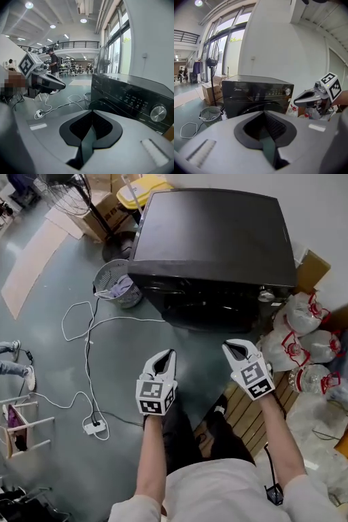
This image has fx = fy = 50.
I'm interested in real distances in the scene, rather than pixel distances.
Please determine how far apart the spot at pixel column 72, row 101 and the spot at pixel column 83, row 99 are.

roughly 32 centimeters

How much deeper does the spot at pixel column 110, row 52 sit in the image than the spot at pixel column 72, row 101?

roughly 110 centimeters

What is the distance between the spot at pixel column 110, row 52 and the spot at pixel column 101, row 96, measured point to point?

roughly 326 centimeters

